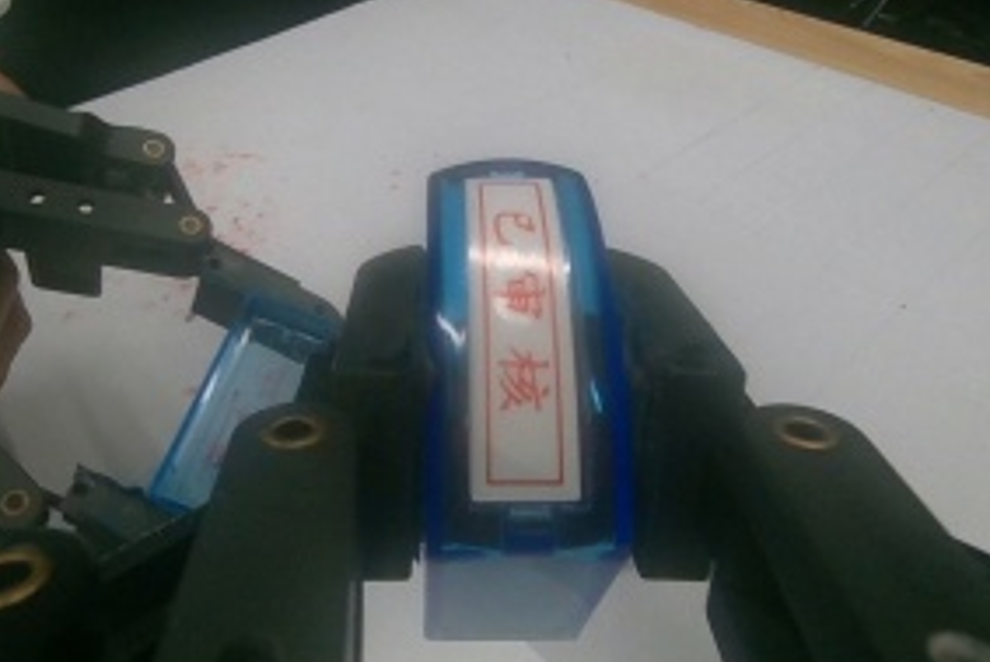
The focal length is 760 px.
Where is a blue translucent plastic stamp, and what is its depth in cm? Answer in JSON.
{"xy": [529, 488], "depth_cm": 7.9}
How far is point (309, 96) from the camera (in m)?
0.42
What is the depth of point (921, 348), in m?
0.26
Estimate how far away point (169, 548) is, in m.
0.07
